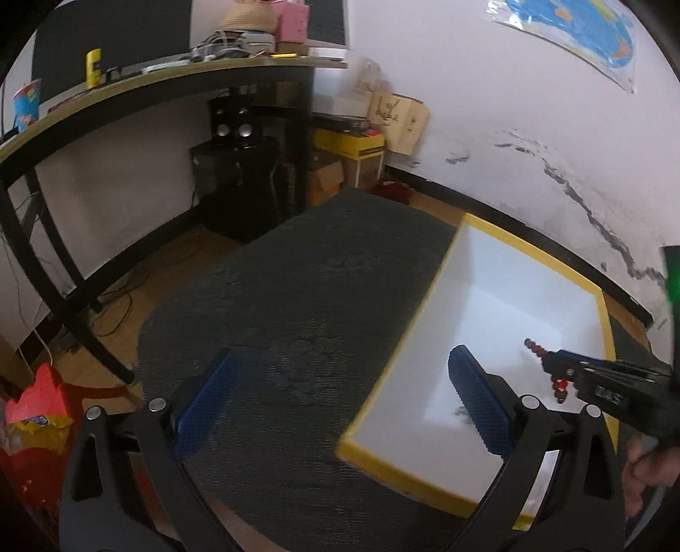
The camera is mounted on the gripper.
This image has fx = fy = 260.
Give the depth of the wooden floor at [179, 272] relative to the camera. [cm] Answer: 93.3 cm.
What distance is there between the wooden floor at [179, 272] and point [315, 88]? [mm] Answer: 1009 mm.
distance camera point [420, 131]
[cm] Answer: 129.9 cm.
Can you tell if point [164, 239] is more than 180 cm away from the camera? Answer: No.
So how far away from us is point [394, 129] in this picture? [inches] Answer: 50.6 in.
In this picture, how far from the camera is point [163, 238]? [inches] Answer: 39.5 in.
